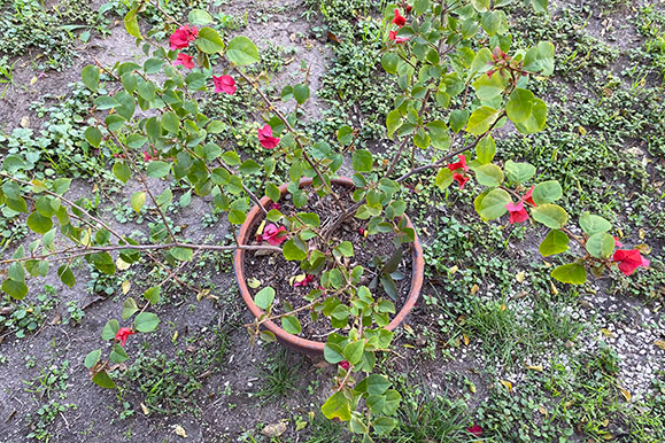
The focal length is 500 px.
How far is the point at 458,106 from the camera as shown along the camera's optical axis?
3.33 metres

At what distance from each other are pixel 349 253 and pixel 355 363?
0.49m

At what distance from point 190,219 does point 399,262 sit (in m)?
1.25

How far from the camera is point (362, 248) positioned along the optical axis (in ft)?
8.11

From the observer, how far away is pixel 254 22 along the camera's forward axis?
3608mm

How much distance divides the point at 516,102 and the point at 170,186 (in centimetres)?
219

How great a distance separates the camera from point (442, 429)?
218 cm

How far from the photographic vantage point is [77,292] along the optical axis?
2520mm

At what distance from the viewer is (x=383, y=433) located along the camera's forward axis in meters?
1.37

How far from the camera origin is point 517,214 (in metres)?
1.28

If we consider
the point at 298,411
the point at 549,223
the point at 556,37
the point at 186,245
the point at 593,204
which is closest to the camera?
the point at 549,223

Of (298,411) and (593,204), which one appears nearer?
(298,411)

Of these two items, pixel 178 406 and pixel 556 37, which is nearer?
pixel 178 406

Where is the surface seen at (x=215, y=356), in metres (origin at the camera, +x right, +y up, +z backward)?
(-0.56, -0.65, -2.36)

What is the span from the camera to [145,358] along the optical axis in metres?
2.34

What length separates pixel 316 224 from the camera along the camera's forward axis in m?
1.60

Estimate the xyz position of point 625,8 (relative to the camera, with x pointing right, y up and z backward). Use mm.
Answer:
(2283, 1660, -3879)

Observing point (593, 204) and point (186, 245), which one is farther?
point (593, 204)

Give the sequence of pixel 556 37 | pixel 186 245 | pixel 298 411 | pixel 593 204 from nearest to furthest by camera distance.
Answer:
pixel 186 245 < pixel 298 411 < pixel 593 204 < pixel 556 37

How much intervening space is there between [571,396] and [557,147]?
152 cm

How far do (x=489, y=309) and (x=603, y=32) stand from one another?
2.56 meters

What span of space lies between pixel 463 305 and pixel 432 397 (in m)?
0.51

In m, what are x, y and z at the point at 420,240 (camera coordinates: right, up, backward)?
(0.50, -0.11, -2.78)
